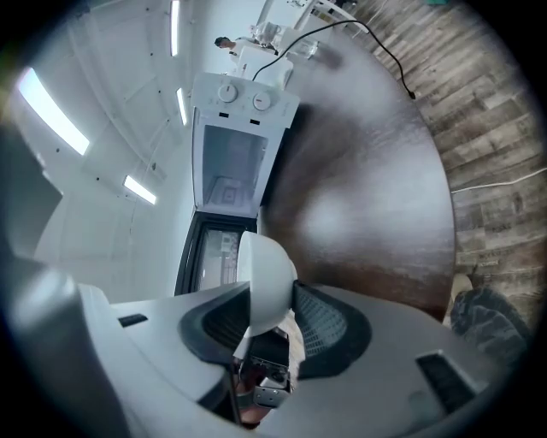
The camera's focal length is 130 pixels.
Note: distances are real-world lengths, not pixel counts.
Going straight from the spot at [307, 300] to the spot at [170, 154] covers 5036 mm.
The front-to-back separation from the spot at [283, 264] back to the spot at [273, 230] is 227 mm.
The scene depth at the spot at [190, 181] is 3423 mm.
When the spot at [170, 154] and the spot at [372, 283] are compared by distance to the camera, the closer is the spot at [372, 283].
